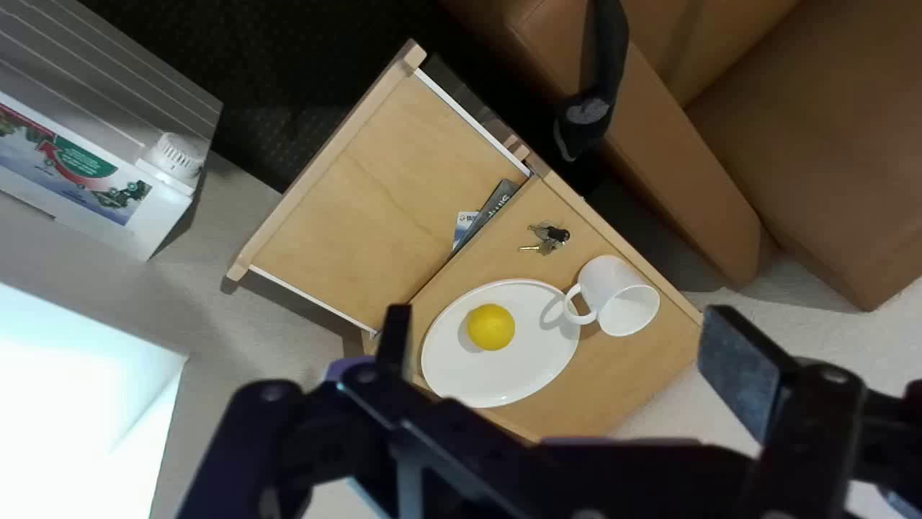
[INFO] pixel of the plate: 526,364
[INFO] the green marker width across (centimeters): not in the image
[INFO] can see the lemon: yes
